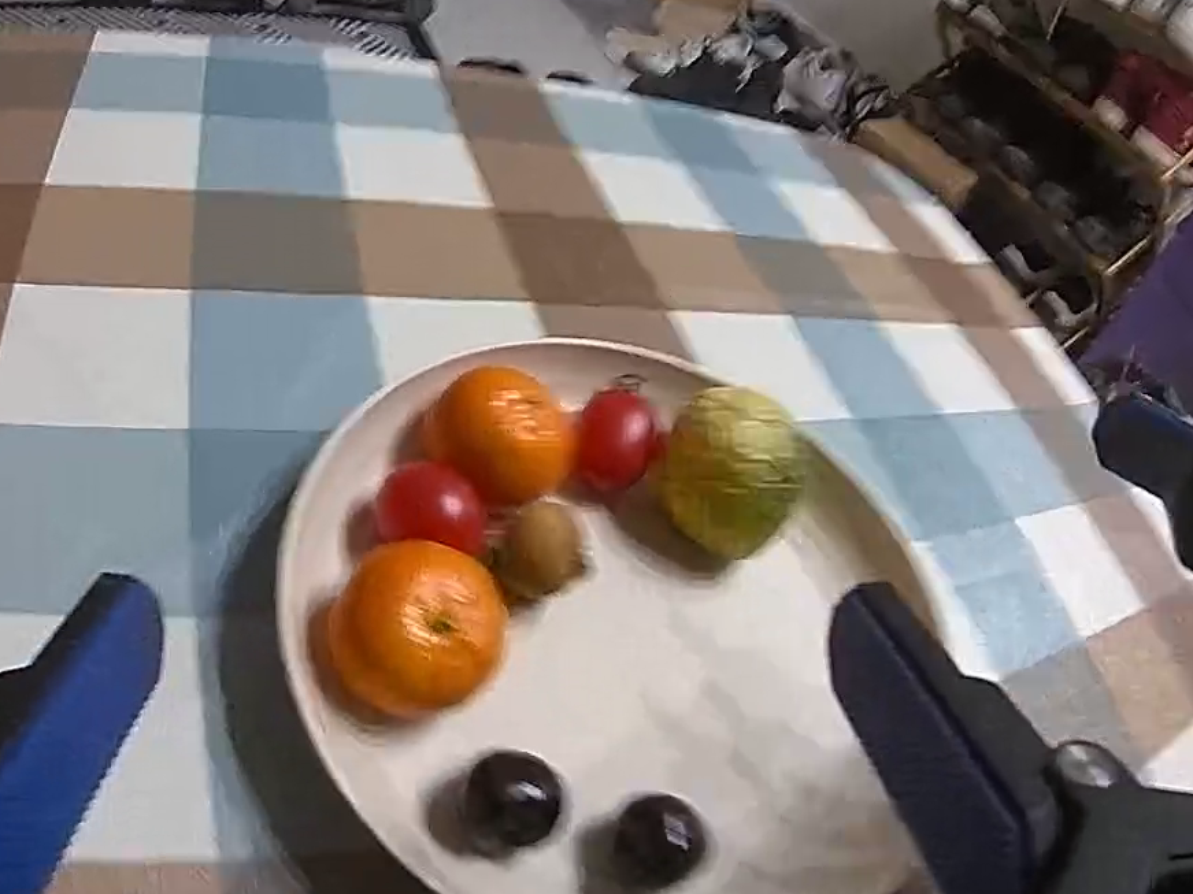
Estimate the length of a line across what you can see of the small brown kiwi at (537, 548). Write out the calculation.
Real span ≈ 2.4 cm
Endpoints: (517, 510), (560, 590)
Span in pixels = √((560 - 517)² + (590 - 510)²) = 91 px
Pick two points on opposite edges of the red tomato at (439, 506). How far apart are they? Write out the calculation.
Real span ≈ 2.8 cm
Endpoints: (377, 496), (484, 514)
Span in pixels = √((484 - 377)² + (514 - 496)²) = 109 px
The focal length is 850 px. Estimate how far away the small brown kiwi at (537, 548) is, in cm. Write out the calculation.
Depth = focal length · real span / span in pixels = 850 · 2.4 / 91 = 22.4 cm
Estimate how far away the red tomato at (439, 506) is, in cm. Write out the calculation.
Depth = focal length · real span / span in pixels = 850 · 2.8 / 109 = 21.8 cm
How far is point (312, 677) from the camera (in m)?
0.18
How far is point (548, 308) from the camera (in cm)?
33.8
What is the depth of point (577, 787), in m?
0.19
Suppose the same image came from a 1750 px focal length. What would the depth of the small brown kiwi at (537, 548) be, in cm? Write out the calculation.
Depth = focal length · real span / span in pixels = 1750 · 2.4 / 91 = 46.2 cm
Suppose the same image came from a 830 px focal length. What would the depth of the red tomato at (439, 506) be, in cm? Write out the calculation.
Depth = focal length · real span / span in pixels = 830 · 2.8 / 109 = 21.3 cm
